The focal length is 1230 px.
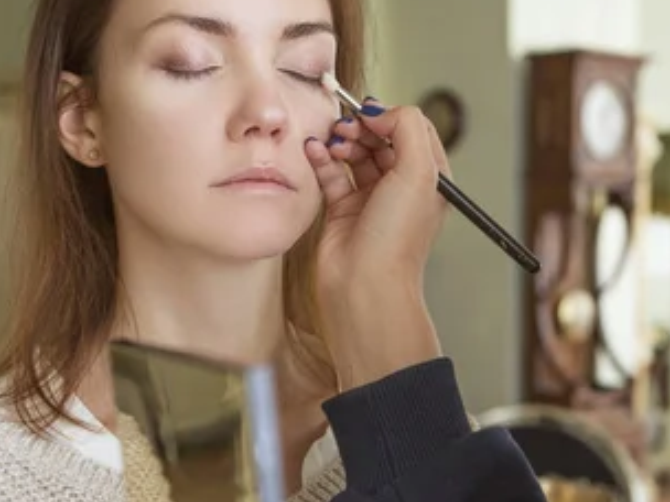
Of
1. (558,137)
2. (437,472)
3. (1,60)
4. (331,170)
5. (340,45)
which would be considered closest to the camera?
(437,472)

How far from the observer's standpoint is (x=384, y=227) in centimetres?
75

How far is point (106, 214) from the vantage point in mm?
1045

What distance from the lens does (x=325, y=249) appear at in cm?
79

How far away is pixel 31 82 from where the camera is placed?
99 cm

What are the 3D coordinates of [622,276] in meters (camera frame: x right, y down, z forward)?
(0.90, 0.08, 3.82)

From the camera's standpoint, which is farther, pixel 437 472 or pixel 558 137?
pixel 558 137

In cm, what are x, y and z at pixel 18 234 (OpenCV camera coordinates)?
(-27, -1, 104)

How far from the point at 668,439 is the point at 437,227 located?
3.99 m

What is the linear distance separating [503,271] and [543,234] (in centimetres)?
18

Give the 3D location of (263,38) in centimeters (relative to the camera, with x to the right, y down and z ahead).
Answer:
(-5, -16, 92)

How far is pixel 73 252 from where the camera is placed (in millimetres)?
995

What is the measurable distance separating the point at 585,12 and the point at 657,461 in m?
1.72

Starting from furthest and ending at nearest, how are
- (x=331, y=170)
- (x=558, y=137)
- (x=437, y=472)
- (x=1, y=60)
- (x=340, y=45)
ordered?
(x=1, y=60)
(x=558, y=137)
(x=340, y=45)
(x=331, y=170)
(x=437, y=472)

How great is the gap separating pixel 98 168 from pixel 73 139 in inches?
2.1

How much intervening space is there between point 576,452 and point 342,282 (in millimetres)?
1969

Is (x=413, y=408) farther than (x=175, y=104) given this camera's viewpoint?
No

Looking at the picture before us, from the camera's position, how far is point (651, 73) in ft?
18.6

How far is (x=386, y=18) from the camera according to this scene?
12.5 feet

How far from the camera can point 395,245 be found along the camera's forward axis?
2.45 ft

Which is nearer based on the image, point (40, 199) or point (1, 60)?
point (40, 199)

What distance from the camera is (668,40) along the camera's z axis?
5.72 meters

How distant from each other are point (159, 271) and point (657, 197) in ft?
12.5
